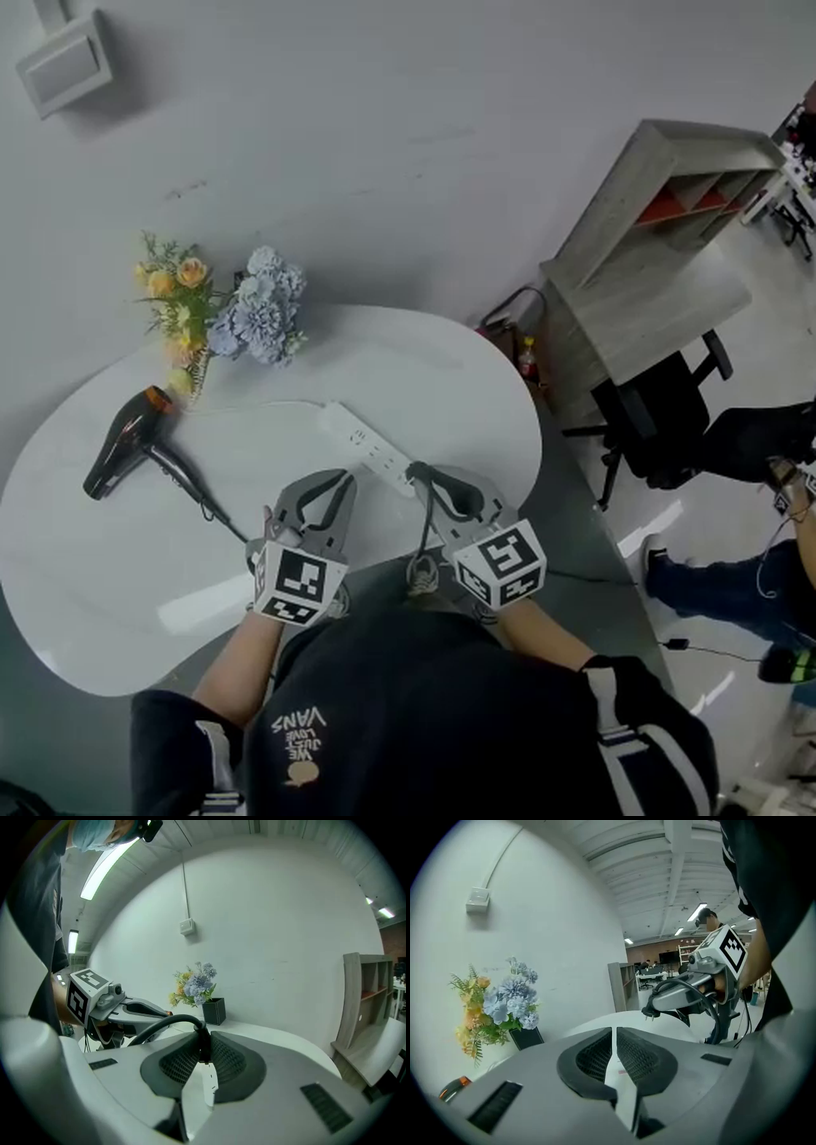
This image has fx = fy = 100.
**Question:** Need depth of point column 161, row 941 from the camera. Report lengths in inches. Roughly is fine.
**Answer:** 27 in

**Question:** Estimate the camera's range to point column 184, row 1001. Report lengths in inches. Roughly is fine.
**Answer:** 18 in

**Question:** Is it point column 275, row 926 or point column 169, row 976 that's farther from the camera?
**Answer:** point column 169, row 976

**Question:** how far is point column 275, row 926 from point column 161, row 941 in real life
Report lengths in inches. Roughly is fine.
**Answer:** 31 in

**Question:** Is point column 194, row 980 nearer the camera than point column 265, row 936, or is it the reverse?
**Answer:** point column 194, row 980

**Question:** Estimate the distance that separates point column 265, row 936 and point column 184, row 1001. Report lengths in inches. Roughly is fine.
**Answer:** 22 in

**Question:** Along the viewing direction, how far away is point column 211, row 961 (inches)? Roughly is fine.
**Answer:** 22 in

